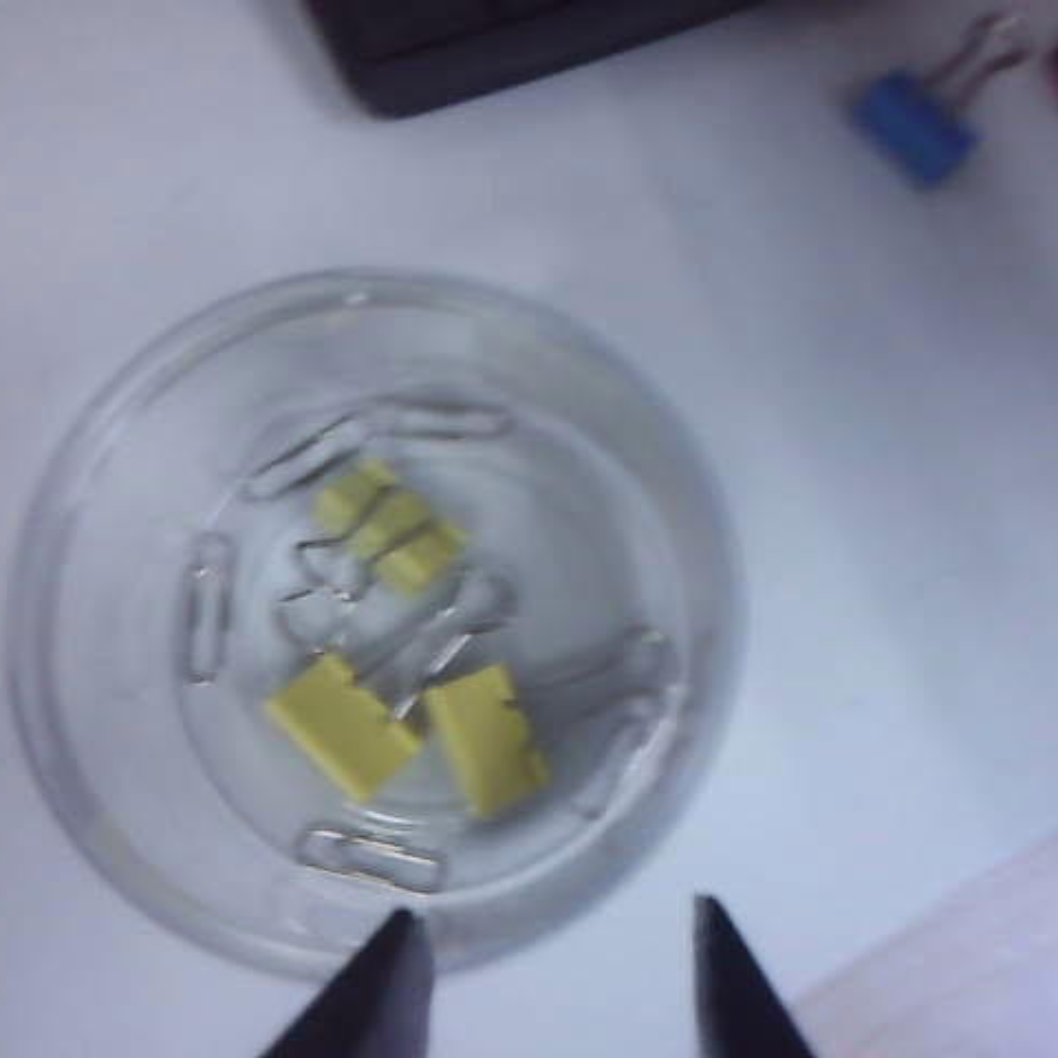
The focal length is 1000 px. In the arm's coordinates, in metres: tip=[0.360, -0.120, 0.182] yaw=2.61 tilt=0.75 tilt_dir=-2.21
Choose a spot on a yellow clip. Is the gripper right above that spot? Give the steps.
Yellow clip: pixel (481, 728)
Going straight down, the gripper lands at: (555, 850)
Error right in the picture: about -0.015 m
Error up in the picture: about 0.024 m
Picture right, in the arm's axes = (cos(yaw), sin(yaw)) = (cos(2.61), sin(2.61)) = (-0.862, 0.507)
Picture up, in the arm's axes = (-sin(yaw), cos(yaw)) = (-0.507, -0.862)
Move = error right * picture right + error up * picture up = -0.015 * (-0.862, 0.507) + 0.024 * (-0.507, -0.862) = (0.001, -0.028) m
Target = tip + move = (0.360, -0.120) + (0.001, -0.028) = (0.361, -0.148) m
Length of the move = sqrt(0.001^2 + (-0.028)^2) = 0.028 m
Lined up (within 0.02 m)? 0.028 >= 0.02, so no
